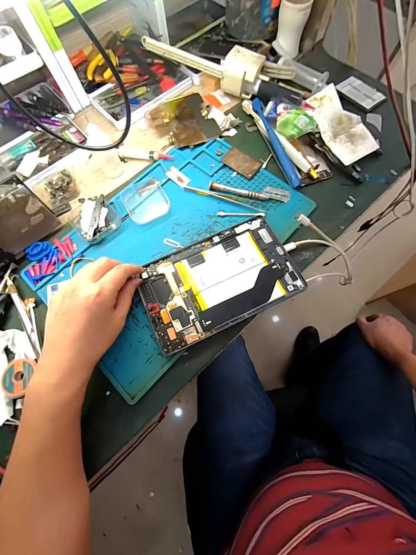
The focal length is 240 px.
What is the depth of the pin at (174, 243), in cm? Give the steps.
Edges: (163, 240), (182, 247)
Actual span across the view ≈ 3.1 cm
Span in the image = √((182 - 163)² + (247 - 240)²) = 20 px
Depth = focal length × actual span / span in the image = 240 × 3.1 / 20 = 37.2 cm
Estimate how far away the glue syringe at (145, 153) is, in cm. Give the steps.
Edges: (117, 152), (173, 158)
Actual span across the view ≈ 9.7 cm
Span in the image = √((173 - 117)² + (158 - 152)²) = 56 px
Depth = focal length × actual span / span in the image = 240 × 9.7 / 56 = 41.6 cm
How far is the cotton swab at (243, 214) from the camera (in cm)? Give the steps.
Edges: (216, 214), (265, 214)
Actual span across the view ≈ 7.3 cm
Span in the image = 265 - 216 = 49 px
Depth = focal length × actual span / span in the image = 240 × 7.3 / 49 = 35.8 cm
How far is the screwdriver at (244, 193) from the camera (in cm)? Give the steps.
Edges: (209, 188), (290, 196)
Actual span across the view ≈ 12.7 cm
Span in the image = √((290 - 209)² + (196 - 188)²) = 81 px
Depth = focal length × actual span / span in the image = 240 × 12.7 / 81 = 37.6 cm
